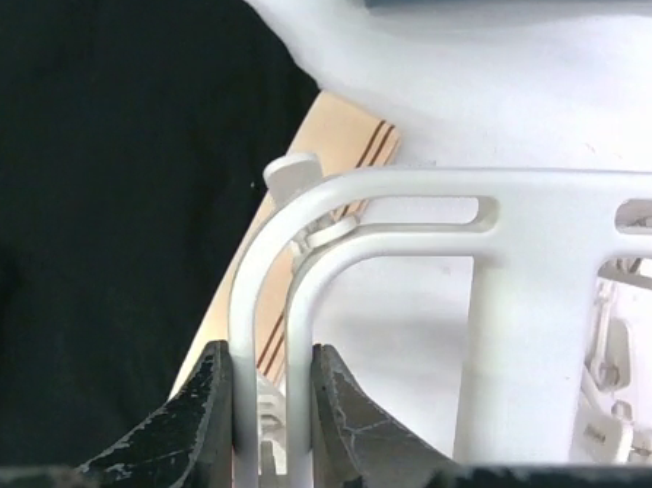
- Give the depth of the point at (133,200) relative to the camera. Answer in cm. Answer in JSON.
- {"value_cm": 23.0}
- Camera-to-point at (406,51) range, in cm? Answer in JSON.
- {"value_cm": 26.2}
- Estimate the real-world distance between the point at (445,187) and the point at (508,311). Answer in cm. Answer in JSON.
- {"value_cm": 3.2}
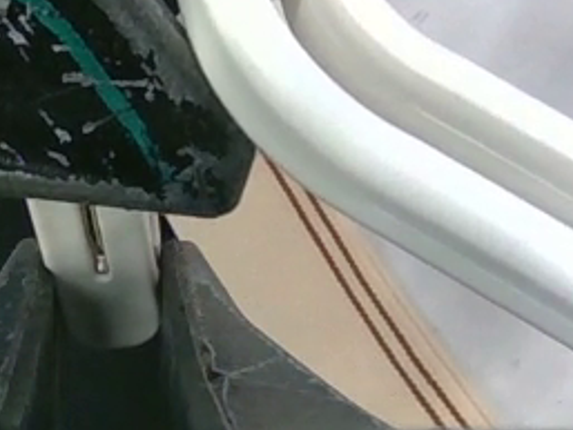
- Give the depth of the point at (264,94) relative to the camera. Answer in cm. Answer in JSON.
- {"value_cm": 9.3}
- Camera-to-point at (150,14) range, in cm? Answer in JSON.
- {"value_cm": 9.6}
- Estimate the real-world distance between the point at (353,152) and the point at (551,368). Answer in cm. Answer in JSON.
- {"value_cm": 12.7}
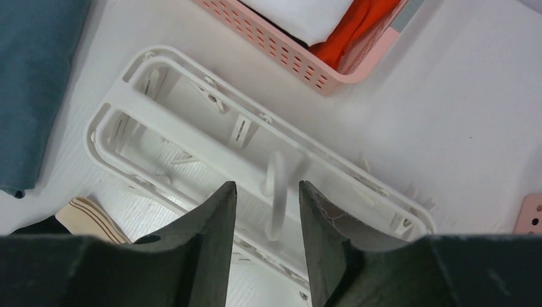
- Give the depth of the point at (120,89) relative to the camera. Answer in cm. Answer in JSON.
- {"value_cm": 26.5}
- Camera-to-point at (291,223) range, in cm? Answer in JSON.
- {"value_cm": 29.5}
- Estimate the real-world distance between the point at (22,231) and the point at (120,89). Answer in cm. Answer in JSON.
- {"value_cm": 19.2}
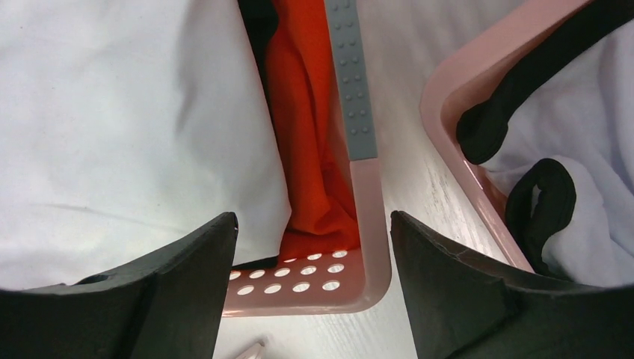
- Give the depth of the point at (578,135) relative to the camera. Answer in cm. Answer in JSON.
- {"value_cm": 17.6}
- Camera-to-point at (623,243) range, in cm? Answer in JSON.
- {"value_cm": 18.2}
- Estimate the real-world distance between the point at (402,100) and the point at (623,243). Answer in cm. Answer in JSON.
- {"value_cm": 14.9}
